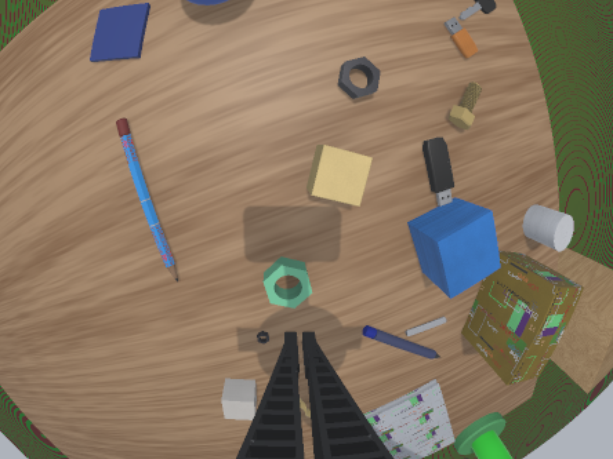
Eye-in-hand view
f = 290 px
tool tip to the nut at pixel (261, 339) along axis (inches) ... 3.0
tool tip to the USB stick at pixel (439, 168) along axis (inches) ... 2.9
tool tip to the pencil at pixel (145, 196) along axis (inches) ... 2.8
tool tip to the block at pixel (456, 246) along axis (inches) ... 1.3
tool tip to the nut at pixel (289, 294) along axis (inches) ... 2.8
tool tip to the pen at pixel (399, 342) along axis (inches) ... 2.9
